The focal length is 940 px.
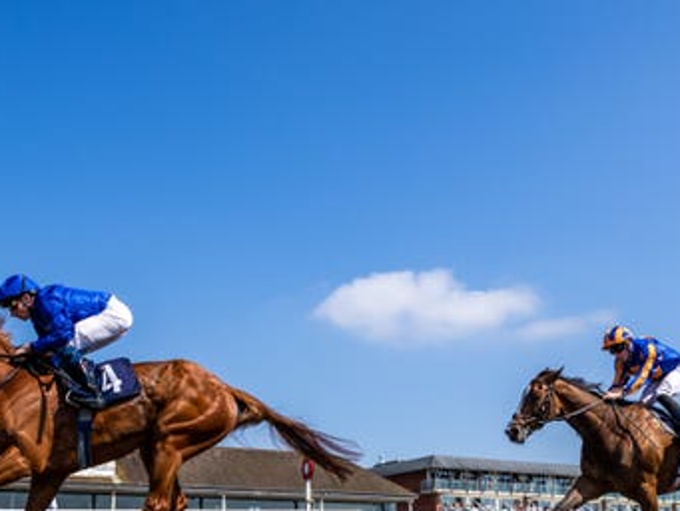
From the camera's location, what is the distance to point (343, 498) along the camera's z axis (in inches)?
1642

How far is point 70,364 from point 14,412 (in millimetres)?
482

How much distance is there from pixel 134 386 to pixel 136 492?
31.4 meters

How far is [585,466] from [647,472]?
566 mm

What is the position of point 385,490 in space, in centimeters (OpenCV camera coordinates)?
(209, 1086, 4387)

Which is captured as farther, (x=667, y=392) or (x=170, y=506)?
(x=667, y=392)

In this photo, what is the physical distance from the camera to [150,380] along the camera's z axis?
666 centimetres

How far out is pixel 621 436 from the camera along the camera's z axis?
28.2 ft

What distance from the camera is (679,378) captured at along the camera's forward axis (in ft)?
30.2

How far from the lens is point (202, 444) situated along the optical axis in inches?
269

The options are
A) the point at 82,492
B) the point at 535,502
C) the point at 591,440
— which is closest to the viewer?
the point at 591,440

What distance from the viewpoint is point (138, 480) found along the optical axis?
38.3 metres

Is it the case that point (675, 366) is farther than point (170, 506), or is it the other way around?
point (675, 366)

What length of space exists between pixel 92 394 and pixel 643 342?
17.5ft

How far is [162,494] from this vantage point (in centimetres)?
643

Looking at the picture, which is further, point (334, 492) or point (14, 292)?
point (334, 492)

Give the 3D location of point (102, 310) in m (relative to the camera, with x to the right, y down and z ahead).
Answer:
(-1.70, 0.39, 6.66)

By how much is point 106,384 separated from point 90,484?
1230 inches

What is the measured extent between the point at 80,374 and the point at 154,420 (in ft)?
2.20

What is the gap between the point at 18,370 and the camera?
21.3 ft

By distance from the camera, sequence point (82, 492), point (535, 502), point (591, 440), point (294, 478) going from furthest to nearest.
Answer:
1. point (535, 502)
2. point (294, 478)
3. point (82, 492)
4. point (591, 440)

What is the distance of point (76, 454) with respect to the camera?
20.9 feet

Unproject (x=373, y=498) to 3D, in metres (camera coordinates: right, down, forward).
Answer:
(1.48, 10.85, 42.37)
